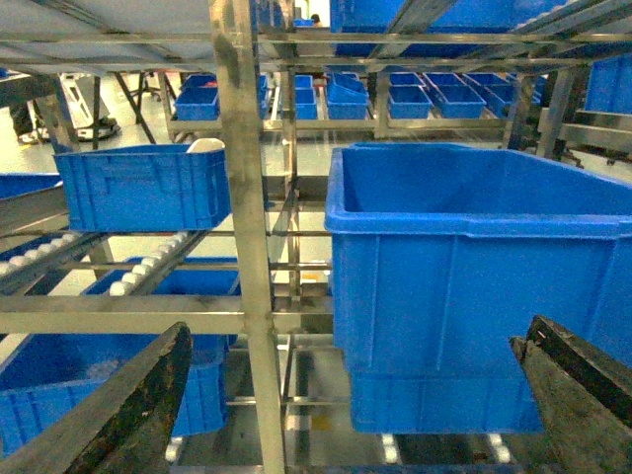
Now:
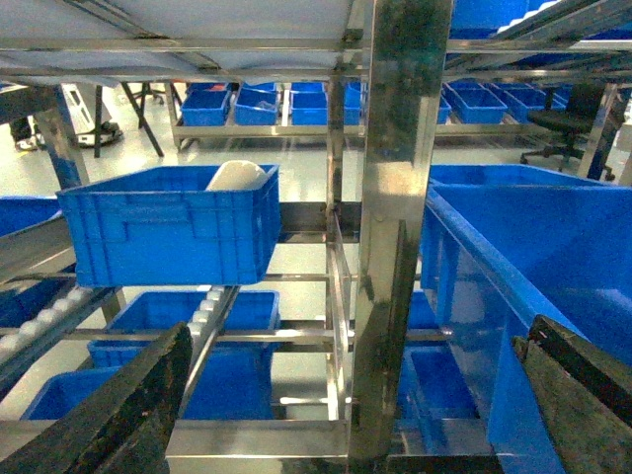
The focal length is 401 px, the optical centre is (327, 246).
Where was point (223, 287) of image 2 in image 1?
[186, 233]
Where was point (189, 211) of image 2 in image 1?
[156, 169]
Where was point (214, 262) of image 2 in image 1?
[177, 211]
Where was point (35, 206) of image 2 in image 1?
[36, 181]
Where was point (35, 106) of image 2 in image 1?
[36, 91]
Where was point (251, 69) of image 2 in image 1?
[208, 59]
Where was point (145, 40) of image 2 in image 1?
[115, 35]
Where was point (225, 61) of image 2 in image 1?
[185, 52]
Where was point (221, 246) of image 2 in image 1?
[182, 198]
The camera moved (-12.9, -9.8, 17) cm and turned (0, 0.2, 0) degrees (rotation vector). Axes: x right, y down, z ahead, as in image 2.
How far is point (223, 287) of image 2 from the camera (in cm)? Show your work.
Match in image 1: (186, 233)
Lens distortion: small
With the camera's turn undone = (186, 233) rotated by (0, -0.2, 0) degrees = (184, 233)
Shift in y = 233 - 287 = -54 px
Pixels from centre = 233 - 246 = -13 px
Depth = (focal length * move down - pixels from centre * move ahead) / shift = (401 * (-9.8) - (-13) * 17) / (-54) = (-3929.8 - (-221)) / (-54) = -3708.8 / (-54) = 68.7 cm
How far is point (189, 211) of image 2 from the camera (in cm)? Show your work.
Match in image 1: (156, 169)
Lens distortion: small
With the camera's turn undone = (156, 169) rotated by (0, -0.2, 0) degrees = (154, 169)
Shift in y = 169 - 211 = -42 px
Pixels from centre = 169 - 246 = -77 px
Depth = (focal length * move down - pixels from centre * move ahead) / shift = (401 * (-9.8) - (-77) * 17) / (-42) = (-3929.8 - (-1309)) / (-42) = -2620.8 / (-42) = 62.4 cm
